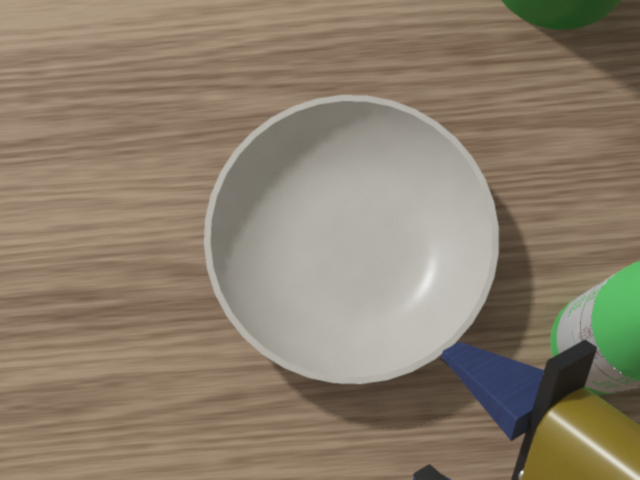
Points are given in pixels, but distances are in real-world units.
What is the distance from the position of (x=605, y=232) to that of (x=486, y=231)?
0.068 m

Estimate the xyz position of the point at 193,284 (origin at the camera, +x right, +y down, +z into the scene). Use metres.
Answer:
(-0.062, 0.022, 0.524)

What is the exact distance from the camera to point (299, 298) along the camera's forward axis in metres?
0.519

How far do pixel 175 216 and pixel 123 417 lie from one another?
0.333 feet

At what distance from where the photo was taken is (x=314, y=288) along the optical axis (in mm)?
520

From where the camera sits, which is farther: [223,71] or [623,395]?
[223,71]

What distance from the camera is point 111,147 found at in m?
0.538

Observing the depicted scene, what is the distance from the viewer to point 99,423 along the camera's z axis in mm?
511

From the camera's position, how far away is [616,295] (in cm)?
41.8

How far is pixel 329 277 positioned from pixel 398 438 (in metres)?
0.084

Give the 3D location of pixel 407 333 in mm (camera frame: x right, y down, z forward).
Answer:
(42, 45, 507)

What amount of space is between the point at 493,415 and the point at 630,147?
0.703 feet

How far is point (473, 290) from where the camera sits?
499mm

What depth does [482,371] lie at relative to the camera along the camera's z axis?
39.2 centimetres

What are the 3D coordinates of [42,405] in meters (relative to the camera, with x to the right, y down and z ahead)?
(-0.134, 0.080, 0.513)

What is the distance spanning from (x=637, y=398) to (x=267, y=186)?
0.206 metres

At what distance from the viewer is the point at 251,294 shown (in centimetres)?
50.9

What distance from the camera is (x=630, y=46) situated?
1.796ft

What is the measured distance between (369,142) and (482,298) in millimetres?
97
